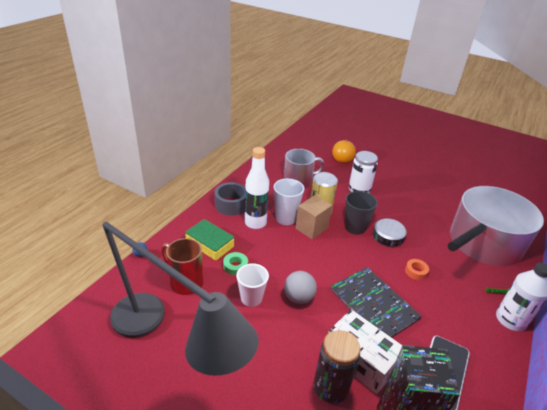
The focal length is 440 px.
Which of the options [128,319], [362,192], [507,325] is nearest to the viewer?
[128,319]

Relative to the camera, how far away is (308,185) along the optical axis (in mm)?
1357

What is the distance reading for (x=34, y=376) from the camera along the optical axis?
0.83 metres

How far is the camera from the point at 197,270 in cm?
97.4

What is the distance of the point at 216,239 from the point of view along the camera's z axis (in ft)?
3.61

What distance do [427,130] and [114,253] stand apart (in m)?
1.31

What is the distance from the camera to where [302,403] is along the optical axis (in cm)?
81.5

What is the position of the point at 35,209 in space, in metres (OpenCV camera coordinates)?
(-1.264, 0.024, 2.323)

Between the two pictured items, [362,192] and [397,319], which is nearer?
[397,319]

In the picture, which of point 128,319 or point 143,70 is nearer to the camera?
point 128,319

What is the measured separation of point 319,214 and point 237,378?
0.47 metres

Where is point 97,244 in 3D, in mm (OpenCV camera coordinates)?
(-864, 196, 2142)

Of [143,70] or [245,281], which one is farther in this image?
[143,70]

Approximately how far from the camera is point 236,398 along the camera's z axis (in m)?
0.82

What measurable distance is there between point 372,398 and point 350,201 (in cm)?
53.0

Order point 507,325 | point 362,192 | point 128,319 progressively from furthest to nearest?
point 362,192 > point 507,325 > point 128,319

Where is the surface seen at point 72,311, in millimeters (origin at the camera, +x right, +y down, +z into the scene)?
(-435, 232, 946)

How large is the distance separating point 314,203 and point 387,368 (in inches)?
19.11

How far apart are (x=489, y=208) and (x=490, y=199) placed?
0.109 feet

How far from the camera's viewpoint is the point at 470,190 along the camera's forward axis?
3.953 ft

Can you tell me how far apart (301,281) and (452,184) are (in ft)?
2.40

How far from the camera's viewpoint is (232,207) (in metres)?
1.21

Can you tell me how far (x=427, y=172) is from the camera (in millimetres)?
1470
